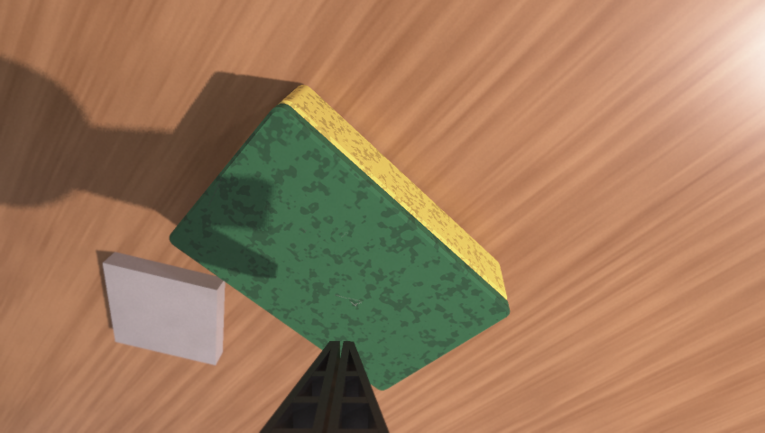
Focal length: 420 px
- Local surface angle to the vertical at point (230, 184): 90 degrees
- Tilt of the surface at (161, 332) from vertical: 90 degrees
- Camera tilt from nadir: 31 degrees
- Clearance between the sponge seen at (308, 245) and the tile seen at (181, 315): 2.8cm
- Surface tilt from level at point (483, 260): 90 degrees
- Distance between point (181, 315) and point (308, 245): 9.3cm
